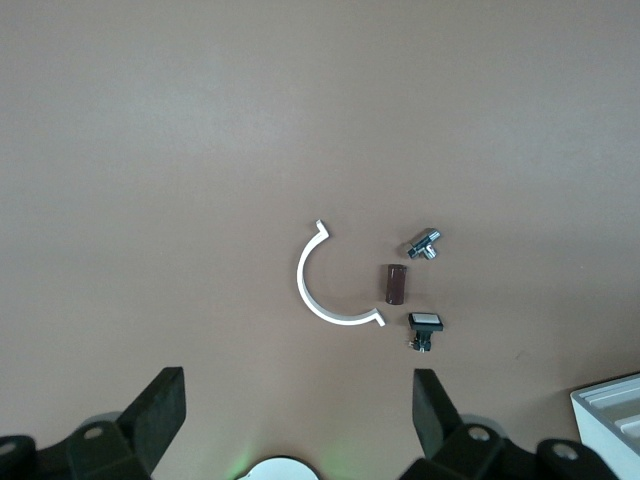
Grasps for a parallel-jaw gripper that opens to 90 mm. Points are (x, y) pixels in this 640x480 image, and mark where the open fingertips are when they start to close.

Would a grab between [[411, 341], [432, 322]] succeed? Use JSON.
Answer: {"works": false, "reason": "too_narrow"}

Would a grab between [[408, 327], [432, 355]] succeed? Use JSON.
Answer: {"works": false, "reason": "finger_hits_object"}

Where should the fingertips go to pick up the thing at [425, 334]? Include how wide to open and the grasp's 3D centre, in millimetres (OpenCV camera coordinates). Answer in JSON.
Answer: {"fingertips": [[408, 331], [436, 332]], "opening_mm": 46, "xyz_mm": [165, 146, 645]}

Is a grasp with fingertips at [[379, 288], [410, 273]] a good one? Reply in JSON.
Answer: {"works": true}

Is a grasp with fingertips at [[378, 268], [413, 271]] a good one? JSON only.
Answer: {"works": true}

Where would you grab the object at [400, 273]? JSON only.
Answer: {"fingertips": [[380, 281], [408, 283]]}

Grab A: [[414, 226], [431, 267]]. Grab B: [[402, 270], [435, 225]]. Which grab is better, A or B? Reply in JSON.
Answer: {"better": "A", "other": "blocked"}

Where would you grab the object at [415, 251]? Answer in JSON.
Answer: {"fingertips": [[414, 232], [436, 260]]}

